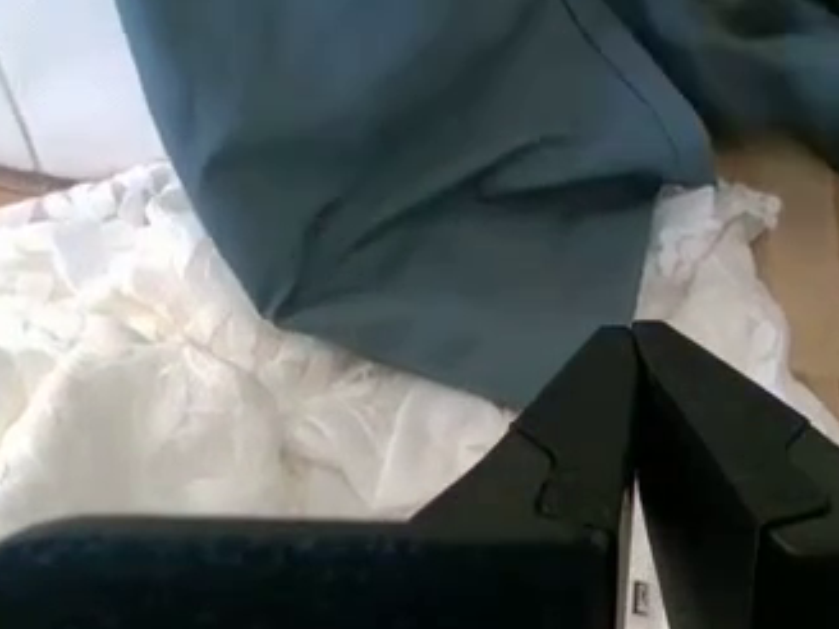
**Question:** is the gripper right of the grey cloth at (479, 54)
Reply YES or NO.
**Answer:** YES

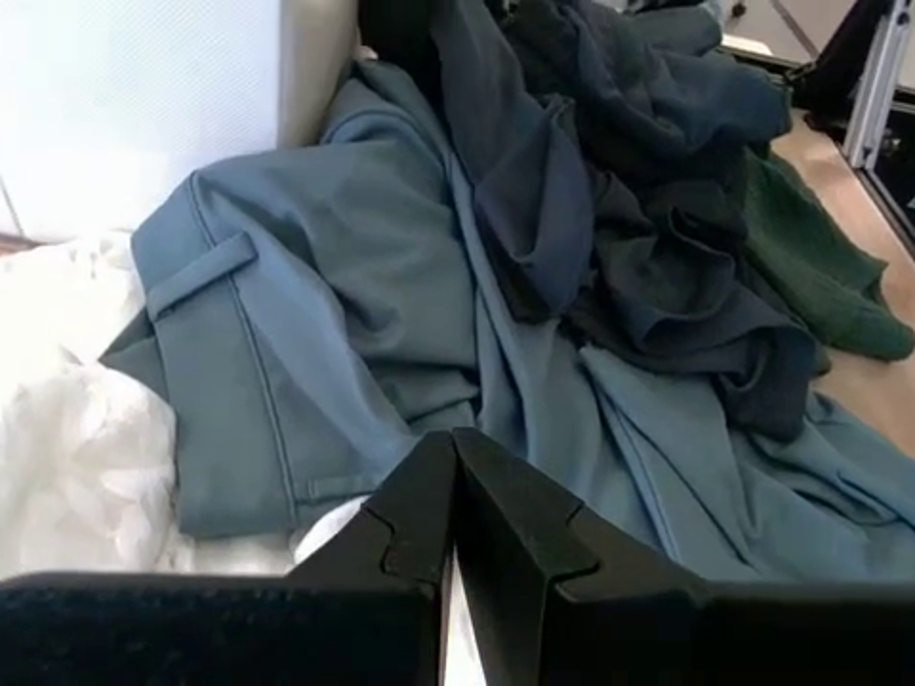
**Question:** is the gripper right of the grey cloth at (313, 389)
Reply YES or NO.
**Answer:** YES

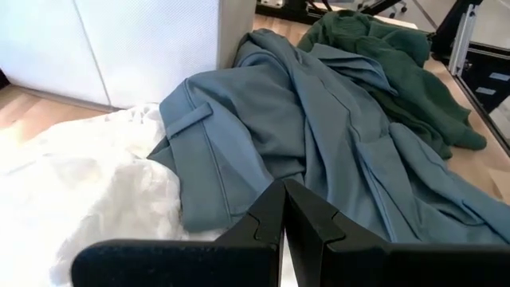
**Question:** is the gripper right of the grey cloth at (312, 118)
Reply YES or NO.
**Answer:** NO

